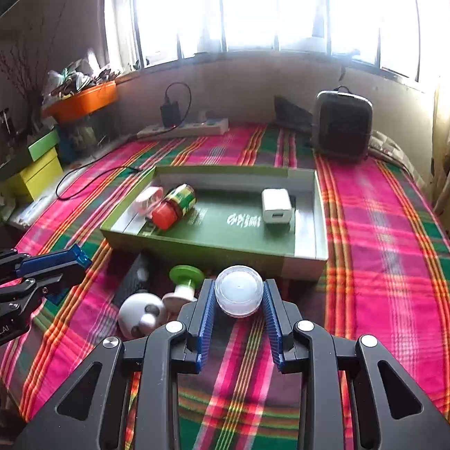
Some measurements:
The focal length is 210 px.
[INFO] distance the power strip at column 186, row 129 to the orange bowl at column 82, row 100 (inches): 13.4
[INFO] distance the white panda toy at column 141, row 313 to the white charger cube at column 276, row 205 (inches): 7.0
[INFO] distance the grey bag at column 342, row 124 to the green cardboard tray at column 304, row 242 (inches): 10.2
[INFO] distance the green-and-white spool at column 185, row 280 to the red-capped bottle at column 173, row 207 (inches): 4.0
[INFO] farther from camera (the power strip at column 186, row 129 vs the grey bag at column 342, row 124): power strip
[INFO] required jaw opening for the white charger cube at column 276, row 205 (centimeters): 3.4
